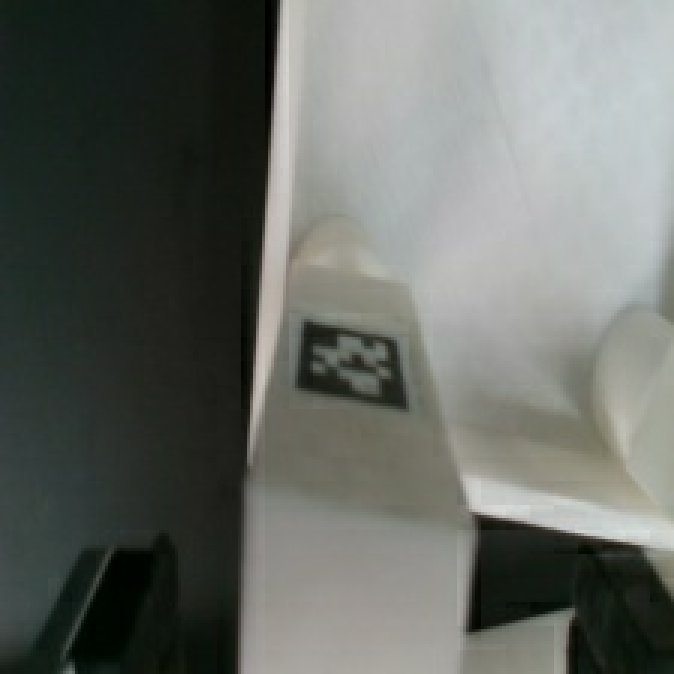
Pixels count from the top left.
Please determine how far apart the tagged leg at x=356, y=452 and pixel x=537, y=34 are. 126 millimetres
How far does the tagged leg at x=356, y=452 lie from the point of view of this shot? 68 millimetres
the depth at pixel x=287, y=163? 127 millimetres
